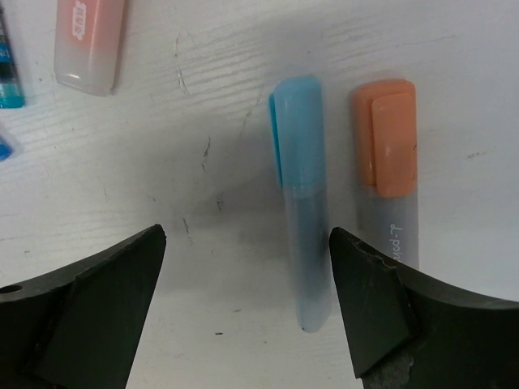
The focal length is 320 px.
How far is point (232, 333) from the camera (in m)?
0.189
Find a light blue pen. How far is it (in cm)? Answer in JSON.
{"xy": [296, 99], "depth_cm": 12.4}
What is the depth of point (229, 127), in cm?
14.4
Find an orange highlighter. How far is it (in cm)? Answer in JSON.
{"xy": [384, 104], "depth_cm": 11.9}
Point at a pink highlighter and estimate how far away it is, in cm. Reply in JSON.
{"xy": [89, 24], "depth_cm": 12.1}
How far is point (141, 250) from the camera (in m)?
0.121
